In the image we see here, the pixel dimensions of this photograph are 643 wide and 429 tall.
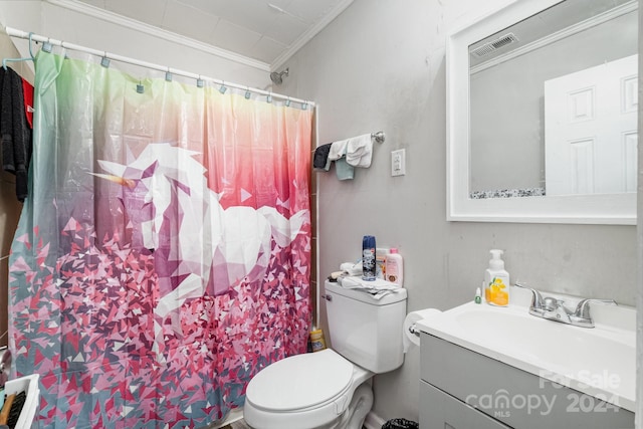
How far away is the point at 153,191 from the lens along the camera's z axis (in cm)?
137

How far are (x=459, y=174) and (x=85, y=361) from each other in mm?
1818

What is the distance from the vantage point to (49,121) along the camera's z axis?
1.18 m

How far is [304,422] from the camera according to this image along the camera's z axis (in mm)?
1010

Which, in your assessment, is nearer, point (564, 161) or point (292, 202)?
point (564, 161)

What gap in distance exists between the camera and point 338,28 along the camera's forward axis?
1.73 m

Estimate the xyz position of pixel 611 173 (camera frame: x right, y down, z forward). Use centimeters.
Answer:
(82, -12, 78)

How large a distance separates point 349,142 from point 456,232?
0.74 meters

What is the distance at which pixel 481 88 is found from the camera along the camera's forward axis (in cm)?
106

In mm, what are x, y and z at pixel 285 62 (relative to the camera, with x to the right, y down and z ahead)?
(-292, -1241, 2250)

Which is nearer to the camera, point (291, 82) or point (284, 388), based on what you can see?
point (284, 388)

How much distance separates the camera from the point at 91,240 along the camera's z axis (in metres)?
1.26

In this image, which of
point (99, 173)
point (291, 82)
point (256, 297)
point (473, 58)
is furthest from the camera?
point (291, 82)

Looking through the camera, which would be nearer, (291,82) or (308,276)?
(308,276)

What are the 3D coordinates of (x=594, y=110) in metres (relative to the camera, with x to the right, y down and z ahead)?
(0.81, -0.31, 0.82)

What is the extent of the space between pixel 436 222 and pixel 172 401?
1.57 m

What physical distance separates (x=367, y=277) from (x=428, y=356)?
1.95ft

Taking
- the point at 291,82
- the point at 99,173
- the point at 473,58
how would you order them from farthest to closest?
the point at 291,82 → the point at 99,173 → the point at 473,58

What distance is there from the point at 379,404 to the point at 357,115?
1587 millimetres

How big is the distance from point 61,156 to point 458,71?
5.63 feet

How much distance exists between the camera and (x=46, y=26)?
65.8 inches

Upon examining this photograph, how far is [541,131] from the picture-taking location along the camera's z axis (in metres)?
0.93

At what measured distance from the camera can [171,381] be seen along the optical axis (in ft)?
4.58
